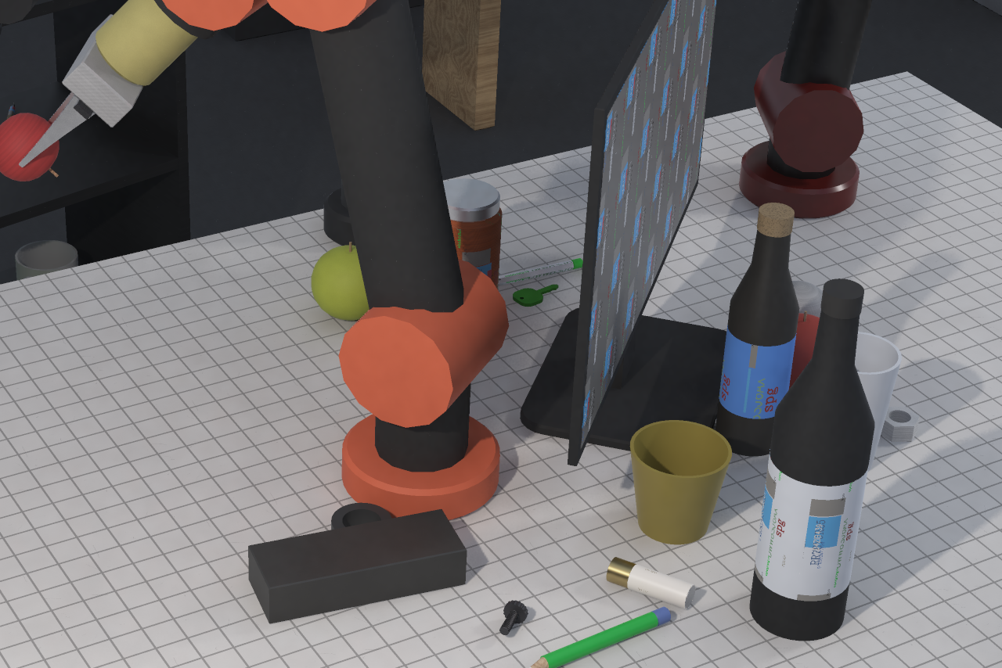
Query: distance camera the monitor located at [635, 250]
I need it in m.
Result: 1.94 meters
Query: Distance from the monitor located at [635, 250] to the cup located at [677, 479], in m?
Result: 0.21 meters
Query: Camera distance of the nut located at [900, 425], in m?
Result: 2.03 meters
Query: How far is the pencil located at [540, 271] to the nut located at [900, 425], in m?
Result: 0.41 meters
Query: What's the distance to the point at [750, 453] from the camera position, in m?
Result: 2.01 meters
